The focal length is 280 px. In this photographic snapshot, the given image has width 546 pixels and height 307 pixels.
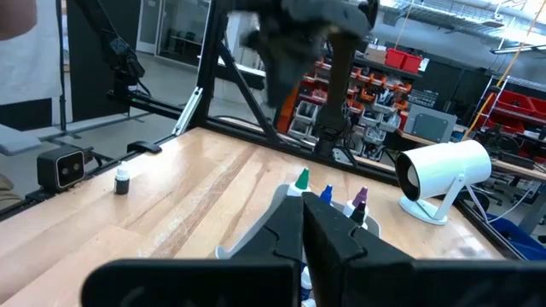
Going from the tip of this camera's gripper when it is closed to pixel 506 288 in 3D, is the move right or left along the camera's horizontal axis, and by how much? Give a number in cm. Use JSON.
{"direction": "right", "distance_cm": 2.0}

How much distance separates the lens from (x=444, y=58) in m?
4.313

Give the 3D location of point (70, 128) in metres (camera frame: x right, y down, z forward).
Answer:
(-1.820, -0.235, 2.445)

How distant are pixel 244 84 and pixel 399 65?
1.834 meters

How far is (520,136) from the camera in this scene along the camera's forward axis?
3529 mm

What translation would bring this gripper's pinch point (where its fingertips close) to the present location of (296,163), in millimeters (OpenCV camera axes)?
(45, 3, 595)

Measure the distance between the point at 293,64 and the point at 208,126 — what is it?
52.2cm

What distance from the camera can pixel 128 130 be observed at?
2769mm

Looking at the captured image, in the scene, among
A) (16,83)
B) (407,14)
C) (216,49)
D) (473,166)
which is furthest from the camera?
(407,14)

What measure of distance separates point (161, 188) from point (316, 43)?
320 mm

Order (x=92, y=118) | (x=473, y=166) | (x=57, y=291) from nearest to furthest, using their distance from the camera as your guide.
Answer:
(x=57, y=291), (x=473, y=166), (x=92, y=118)

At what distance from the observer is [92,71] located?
2.496m

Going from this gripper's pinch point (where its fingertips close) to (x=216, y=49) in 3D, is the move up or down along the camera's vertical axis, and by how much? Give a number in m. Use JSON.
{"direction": "up", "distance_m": 0.288}

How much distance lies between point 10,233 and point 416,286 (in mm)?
390

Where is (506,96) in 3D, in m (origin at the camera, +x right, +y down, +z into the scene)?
(3.085, -0.772, 3.648)

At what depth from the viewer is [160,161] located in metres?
0.523

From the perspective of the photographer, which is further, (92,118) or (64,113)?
(92,118)

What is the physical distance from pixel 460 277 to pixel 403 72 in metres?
2.367

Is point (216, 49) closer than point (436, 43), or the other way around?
point (216, 49)

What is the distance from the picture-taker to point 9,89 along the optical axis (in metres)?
1.904

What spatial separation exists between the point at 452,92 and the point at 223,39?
4.720 metres

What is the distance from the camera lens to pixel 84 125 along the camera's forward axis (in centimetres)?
255.8

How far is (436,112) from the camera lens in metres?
2.152

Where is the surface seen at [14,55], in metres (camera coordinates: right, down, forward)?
(-1.766, -0.673, 1.869)

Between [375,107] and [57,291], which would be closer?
[57,291]

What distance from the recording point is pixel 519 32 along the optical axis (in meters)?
4.068

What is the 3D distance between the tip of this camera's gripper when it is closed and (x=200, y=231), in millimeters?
291
